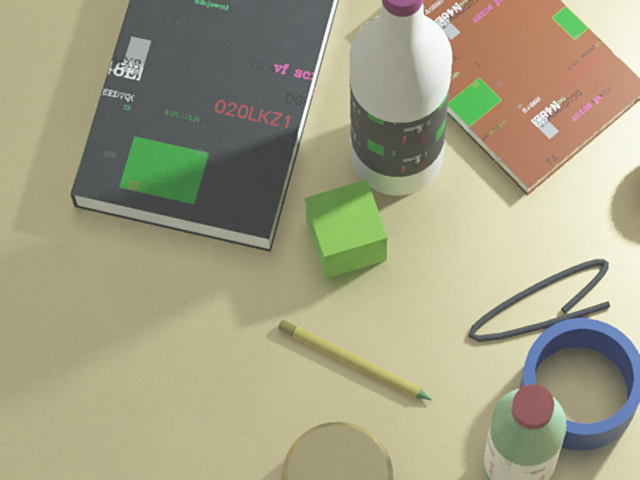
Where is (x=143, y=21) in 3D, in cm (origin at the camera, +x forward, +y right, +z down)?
(186.7, -14.6, -18.0)

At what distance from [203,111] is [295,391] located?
242mm

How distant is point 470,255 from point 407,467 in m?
0.183

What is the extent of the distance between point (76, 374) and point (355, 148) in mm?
285

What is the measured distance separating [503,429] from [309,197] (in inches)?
10.54

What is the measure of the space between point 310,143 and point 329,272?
0.118 m

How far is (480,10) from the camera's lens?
1879 millimetres

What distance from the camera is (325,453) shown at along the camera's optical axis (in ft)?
5.683

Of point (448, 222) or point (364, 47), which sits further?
point (448, 222)

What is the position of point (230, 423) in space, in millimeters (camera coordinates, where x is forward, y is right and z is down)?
(1778, -70, 144)

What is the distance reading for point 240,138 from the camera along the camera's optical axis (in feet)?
6.002

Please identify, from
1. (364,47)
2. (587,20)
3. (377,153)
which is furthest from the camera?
(587,20)

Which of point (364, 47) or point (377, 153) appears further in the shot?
point (377, 153)

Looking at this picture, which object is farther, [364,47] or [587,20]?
[587,20]

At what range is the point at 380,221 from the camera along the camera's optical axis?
1.779 metres

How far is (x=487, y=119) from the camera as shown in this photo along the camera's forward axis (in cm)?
184.5

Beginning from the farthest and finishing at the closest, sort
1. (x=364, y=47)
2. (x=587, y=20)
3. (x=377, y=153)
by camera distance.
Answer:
1. (x=587, y=20)
2. (x=377, y=153)
3. (x=364, y=47)

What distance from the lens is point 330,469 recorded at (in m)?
1.728

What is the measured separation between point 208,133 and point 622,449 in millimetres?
416

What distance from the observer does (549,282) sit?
180.8 centimetres

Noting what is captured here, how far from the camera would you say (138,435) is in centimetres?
177.6

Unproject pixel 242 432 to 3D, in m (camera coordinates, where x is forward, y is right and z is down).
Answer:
(1.775, -0.061, 0.151)

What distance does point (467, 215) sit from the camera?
1835 millimetres
